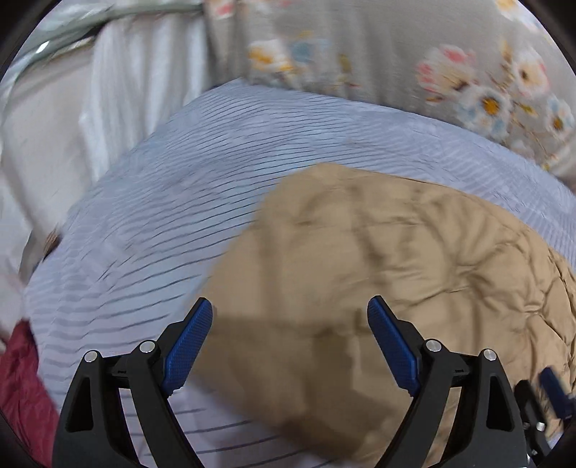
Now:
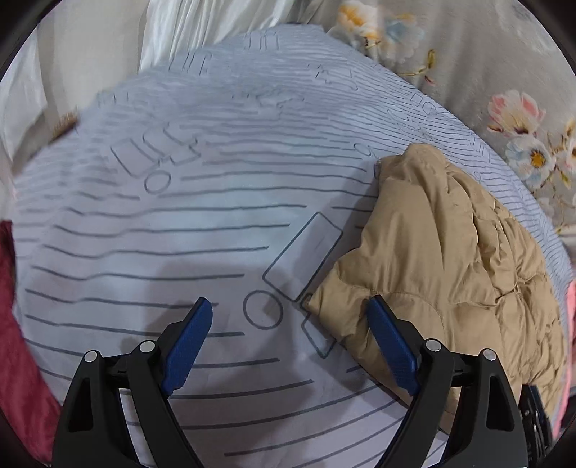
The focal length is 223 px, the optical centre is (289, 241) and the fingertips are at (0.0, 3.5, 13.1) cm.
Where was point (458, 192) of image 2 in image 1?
[334, 208]
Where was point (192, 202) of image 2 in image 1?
[130, 290]
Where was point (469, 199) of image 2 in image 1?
[352, 209]
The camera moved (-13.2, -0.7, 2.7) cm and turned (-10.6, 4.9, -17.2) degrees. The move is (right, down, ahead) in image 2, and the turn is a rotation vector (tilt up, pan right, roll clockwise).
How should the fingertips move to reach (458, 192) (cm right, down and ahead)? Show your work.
In image 1: (334, 208)
Lens distortion: too large to triangulate
Estimated depth ≈ 16.5 cm
Right of the camera ≈ 16.2 cm
Down from the camera ≈ -4.6 cm
From the fingertips = (right, down, depth) - fingertips = (16.2, -4.6, 16.5) - (0.0, 3.5, 13.1) = (16.2, -8.1, 3.4) cm
If I closed now, would that point be between the fingertips? no
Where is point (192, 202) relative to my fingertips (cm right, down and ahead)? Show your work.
In image 1: (130, 290)
Lens distortion: too large to triangulate
Estimated depth ≈ 16.7 cm
Right of the camera ≈ -7.9 cm
Down from the camera ≈ -3.2 cm
From the fingertips = (right, down, depth) - fingertips = (-7.9, -3.2, 16.7) - (0.0, 3.5, 13.1) = (-7.9, -6.7, 3.6) cm
If I closed now, would that point be between the fingertips? no
